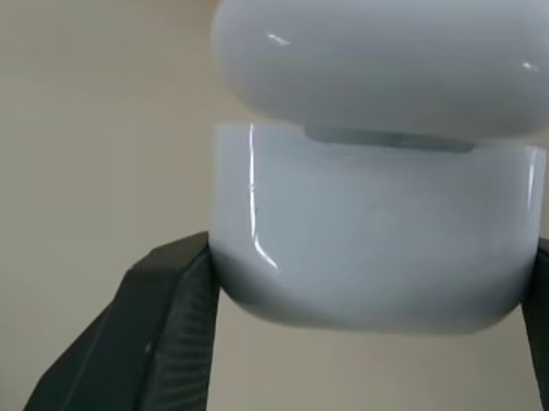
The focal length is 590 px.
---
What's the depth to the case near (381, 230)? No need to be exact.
About 0.08 metres
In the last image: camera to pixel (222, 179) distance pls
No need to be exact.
About 0.09 metres
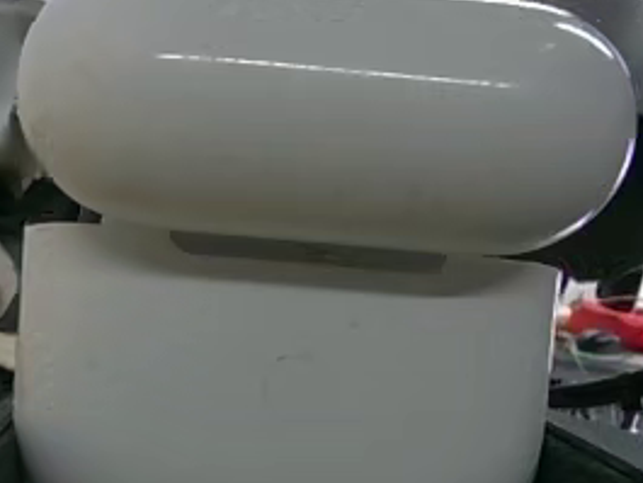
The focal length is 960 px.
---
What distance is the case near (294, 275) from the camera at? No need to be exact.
About 0.09 metres
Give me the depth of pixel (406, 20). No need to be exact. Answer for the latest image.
About 0.08 metres
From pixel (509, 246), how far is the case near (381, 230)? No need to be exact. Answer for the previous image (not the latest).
About 0.02 metres
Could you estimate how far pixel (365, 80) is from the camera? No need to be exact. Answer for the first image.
About 0.07 metres
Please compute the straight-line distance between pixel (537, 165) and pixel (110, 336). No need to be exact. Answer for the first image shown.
About 0.06 metres
